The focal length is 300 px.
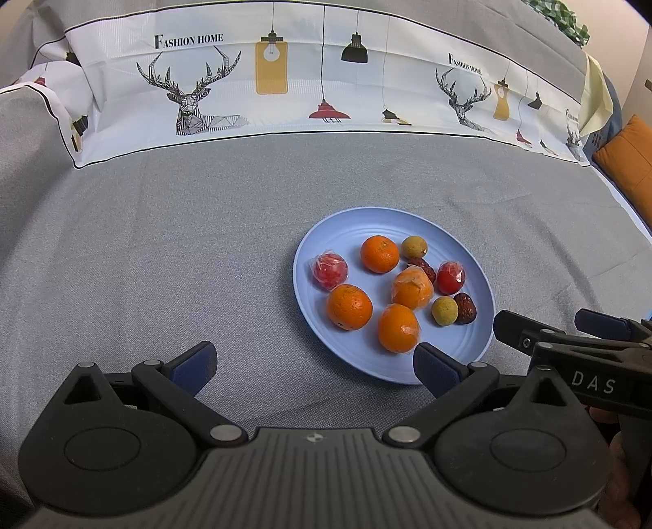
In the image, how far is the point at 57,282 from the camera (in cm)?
23.1

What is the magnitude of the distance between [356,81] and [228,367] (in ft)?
1.872

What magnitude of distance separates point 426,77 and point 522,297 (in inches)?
20.76

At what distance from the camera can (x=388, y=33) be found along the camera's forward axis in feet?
1.539

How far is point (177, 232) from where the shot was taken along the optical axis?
0.977 ft

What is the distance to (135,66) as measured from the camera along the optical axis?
0.364m

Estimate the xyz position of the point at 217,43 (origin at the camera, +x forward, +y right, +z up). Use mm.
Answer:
(410, -181, 411)

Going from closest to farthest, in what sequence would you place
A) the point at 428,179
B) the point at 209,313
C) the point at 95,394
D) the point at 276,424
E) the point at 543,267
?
the point at 95,394
the point at 276,424
the point at 209,313
the point at 543,267
the point at 428,179

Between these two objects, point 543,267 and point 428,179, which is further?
point 428,179

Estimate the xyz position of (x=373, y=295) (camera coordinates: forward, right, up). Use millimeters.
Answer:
(279, 51, -22)

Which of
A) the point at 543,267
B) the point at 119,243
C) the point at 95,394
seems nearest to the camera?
the point at 95,394

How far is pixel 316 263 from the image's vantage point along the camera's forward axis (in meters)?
0.269

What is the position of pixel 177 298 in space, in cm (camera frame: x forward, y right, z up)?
(25.0, -12.6, -2.4)

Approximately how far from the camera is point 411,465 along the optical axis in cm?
4.9

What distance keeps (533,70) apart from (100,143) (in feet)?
3.561

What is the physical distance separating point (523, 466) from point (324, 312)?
0.719 feet

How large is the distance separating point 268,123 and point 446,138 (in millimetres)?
353

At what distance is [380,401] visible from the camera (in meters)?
0.217

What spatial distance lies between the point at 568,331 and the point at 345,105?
54.1cm

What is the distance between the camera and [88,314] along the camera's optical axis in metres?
0.220

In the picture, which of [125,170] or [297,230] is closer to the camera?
[297,230]

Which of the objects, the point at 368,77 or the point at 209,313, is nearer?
the point at 209,313

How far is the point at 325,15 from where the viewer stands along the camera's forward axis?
423 mm
